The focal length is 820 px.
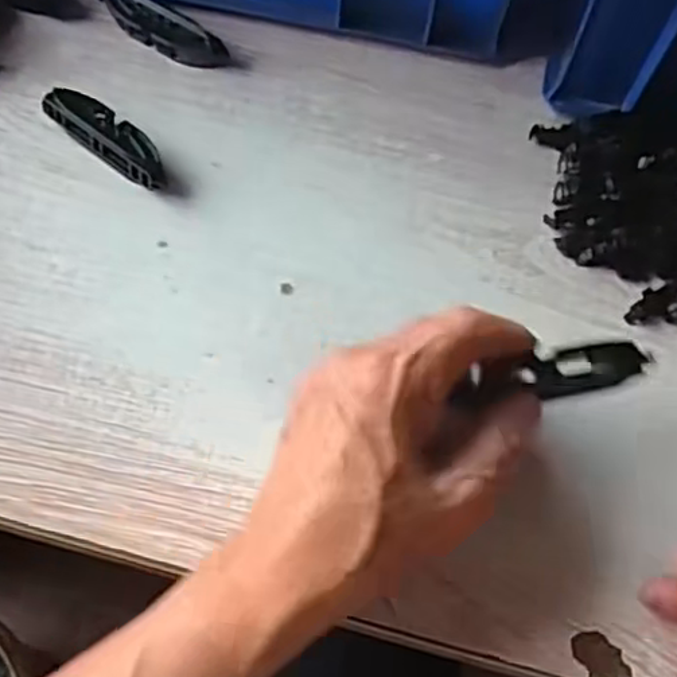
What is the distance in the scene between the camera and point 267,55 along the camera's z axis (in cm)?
45.2

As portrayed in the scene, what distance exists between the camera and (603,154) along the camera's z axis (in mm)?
423

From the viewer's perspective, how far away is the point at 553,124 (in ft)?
1.46

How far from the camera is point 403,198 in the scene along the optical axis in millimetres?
421

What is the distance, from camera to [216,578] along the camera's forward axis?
29.2cm

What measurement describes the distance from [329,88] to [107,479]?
0.24m

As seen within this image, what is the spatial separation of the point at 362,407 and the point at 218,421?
0.10 metres

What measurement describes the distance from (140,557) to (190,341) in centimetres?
10.1

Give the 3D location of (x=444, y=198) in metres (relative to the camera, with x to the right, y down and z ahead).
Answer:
(0.054, -0.072, 0.423)

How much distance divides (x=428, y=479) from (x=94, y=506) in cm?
14.8

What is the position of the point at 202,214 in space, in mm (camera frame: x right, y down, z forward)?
(-68, -62, 412)

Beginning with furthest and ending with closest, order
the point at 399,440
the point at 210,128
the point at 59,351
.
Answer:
the point at 210,128 > the point at 59,351 > the point at 399,440

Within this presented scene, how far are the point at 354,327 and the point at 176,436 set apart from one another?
9.7 cm

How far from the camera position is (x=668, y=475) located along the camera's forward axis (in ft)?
1.20

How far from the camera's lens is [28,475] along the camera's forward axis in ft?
1.15

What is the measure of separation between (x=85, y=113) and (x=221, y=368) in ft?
0.50

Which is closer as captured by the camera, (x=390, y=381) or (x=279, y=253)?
(x=390, y=381)

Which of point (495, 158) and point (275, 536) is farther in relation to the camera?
point (495, 158)

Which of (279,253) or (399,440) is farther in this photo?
(279,253)

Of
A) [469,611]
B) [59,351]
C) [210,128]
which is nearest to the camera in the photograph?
[469,611]

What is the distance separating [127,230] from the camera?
40.4 cm

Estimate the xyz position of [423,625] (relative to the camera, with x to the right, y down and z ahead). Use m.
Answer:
(0.034, 0.115, 0.332)

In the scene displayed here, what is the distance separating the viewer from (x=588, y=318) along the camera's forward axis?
400 millimetres
